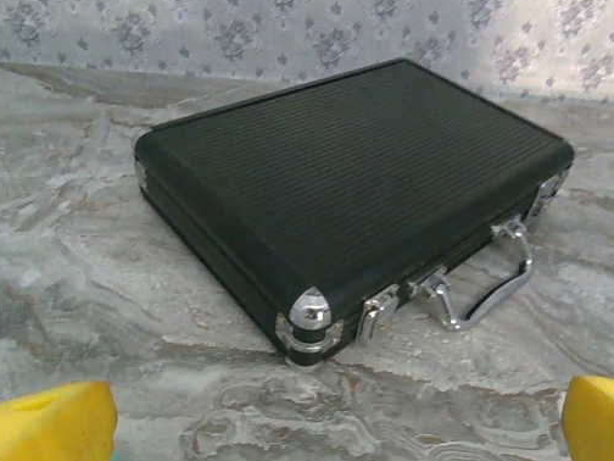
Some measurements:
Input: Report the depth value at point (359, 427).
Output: 0.262 meters.
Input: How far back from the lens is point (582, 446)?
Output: 0.086 meters.
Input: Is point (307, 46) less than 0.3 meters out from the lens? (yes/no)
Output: No.
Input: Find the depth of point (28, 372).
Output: 0.272 meters.
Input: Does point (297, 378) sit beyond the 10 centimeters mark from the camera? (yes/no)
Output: Yes.
